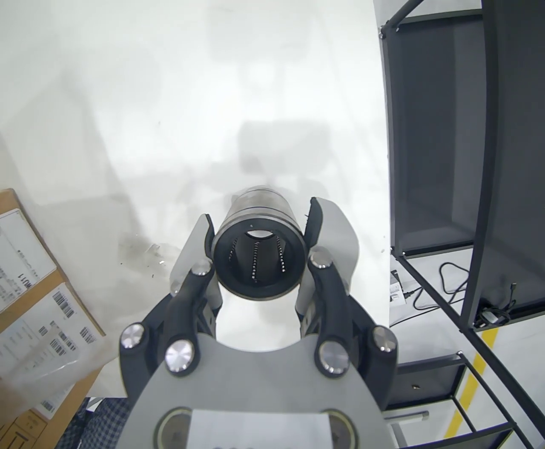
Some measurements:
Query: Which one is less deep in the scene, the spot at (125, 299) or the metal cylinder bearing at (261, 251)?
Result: The metal cylinder bearing at (261, 251).
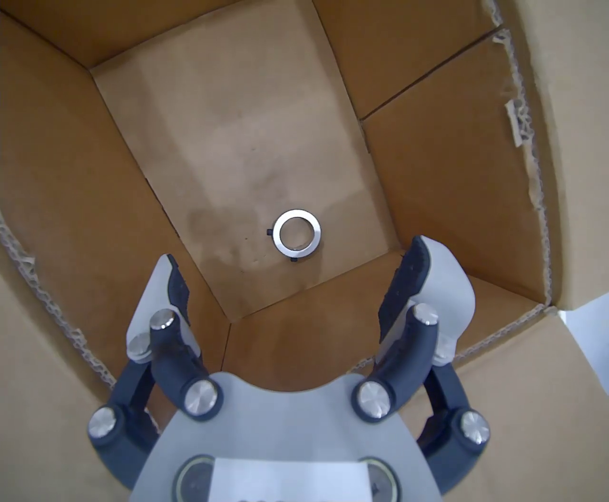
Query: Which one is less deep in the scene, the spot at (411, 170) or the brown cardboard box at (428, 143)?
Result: The brown cardboard box at (428, 143).
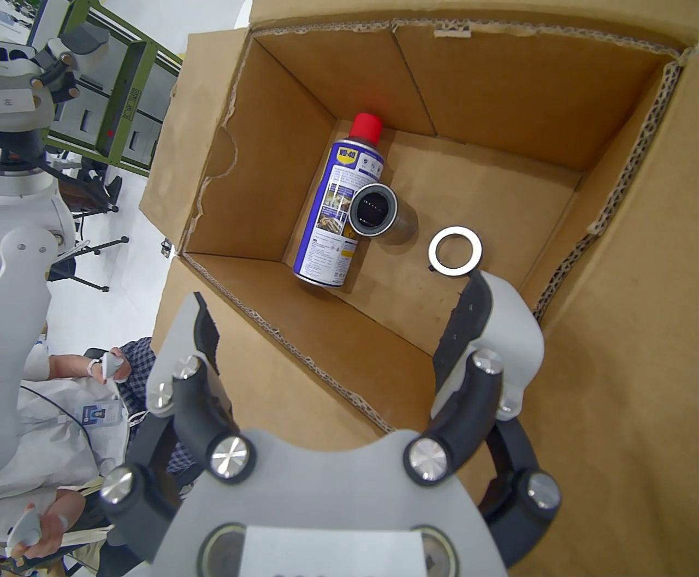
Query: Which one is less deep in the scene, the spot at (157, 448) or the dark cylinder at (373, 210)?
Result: The spot at (157, 448).
